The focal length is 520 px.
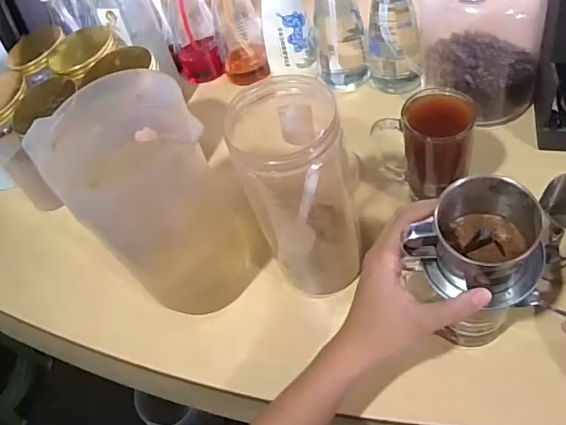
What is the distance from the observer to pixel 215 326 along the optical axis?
1.708 feet

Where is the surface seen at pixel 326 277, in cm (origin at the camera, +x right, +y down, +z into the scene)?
(4.0, 6.3, 50.0)

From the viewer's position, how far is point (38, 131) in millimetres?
411

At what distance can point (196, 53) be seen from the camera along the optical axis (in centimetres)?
73.8

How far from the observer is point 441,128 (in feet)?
1.48

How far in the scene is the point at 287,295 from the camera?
52.7cm

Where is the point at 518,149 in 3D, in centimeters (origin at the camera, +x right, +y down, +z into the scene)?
(27.2, -7.0, 55.1)

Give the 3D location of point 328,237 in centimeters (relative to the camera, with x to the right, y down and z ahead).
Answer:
(4.2, 2.3, 48.1)

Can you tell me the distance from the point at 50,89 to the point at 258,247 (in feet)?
0.96

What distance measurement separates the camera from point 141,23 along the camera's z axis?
615 mm

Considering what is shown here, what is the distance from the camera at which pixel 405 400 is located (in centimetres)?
43.0

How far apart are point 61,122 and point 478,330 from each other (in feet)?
1.28

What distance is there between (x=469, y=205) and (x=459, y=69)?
258mm

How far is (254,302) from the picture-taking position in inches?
20.81

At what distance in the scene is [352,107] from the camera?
2.150 ft
